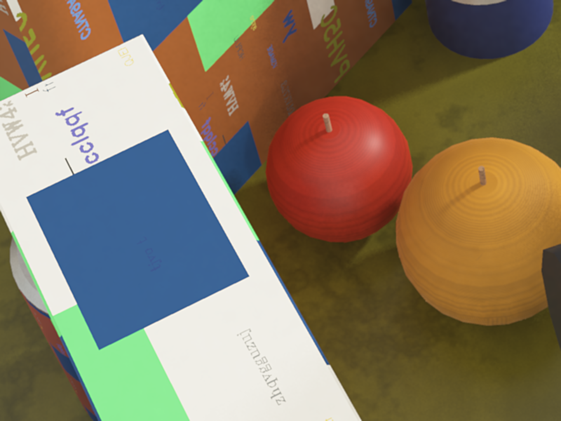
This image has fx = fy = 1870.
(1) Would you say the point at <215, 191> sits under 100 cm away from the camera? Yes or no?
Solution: yes
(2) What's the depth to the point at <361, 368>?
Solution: around 80.1 cm
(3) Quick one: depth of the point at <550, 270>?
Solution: around 62.9 cm
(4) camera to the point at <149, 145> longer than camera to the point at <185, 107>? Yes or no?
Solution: no
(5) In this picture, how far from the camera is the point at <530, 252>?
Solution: around 74.8 cm
